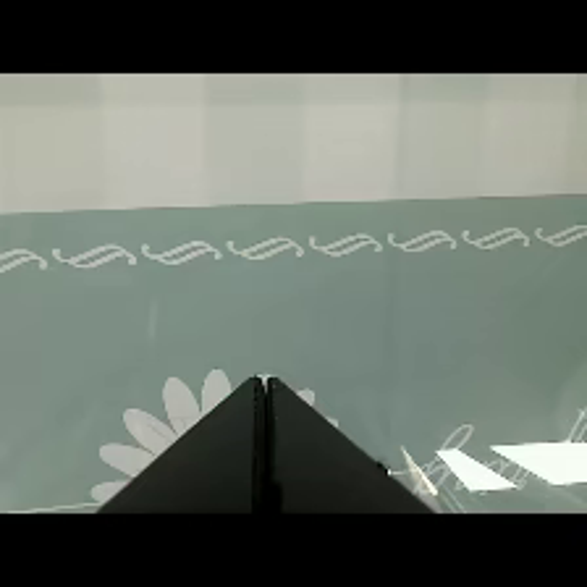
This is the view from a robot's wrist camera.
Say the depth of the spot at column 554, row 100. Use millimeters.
271 mm
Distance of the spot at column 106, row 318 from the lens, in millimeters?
265 mm
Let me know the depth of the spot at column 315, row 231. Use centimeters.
26.9 cm
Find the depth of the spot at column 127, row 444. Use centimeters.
28.1 cm
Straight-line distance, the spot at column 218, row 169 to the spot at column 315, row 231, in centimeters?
4.9 cm
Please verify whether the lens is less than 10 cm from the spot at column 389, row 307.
Nope
